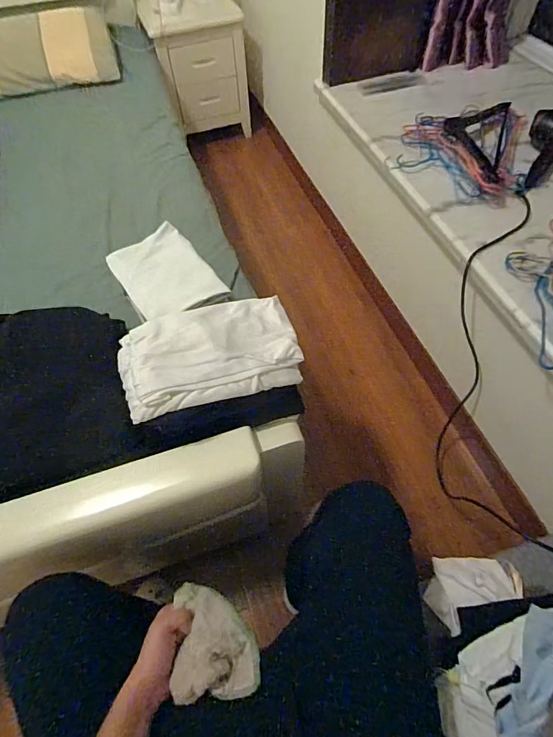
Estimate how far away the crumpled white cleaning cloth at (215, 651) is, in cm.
50.3
